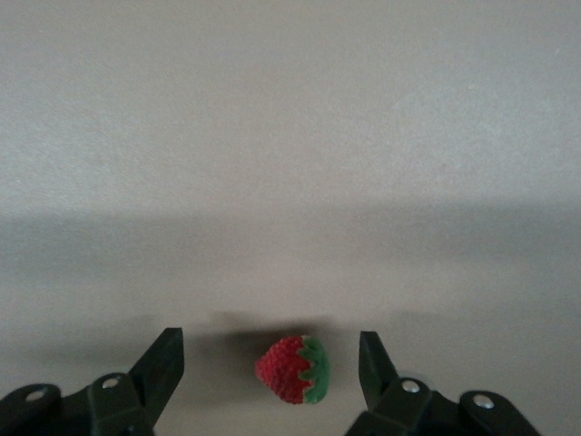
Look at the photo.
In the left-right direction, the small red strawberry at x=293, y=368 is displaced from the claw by 0.010 m to the right.
